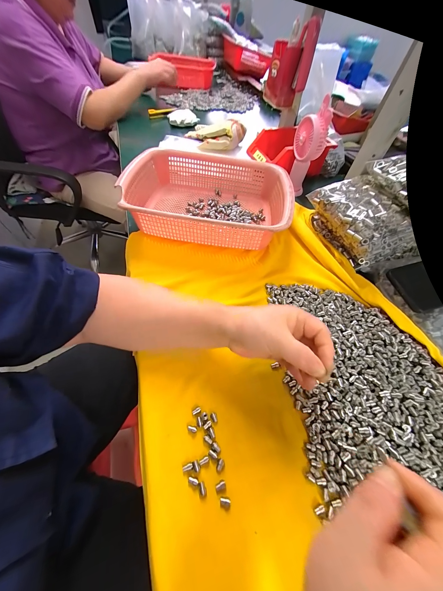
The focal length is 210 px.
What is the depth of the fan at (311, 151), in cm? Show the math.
Opposite edges: (324, 98), (301, 194)
Actual size ≈ 21.2 cm
Apparent size = √((324 − 301)² + (194 − 98)²) = 99 px
Distance from the camera = focal length × actual size ÷ apparent size = 210 × 21.2 ÷ 99 = 45.0 cm
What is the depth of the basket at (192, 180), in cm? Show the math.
Opposite edges: (116, 185), (294, 209)
Actual size ≈ 34.4 cm
Apparent size = √((294 − 116)² + (209 − 185)²) = 180 px
Distance from the camera = focal length × actual size ÷ apparent size = 210 × 34.4 ÷ 180 = 40.1 cm
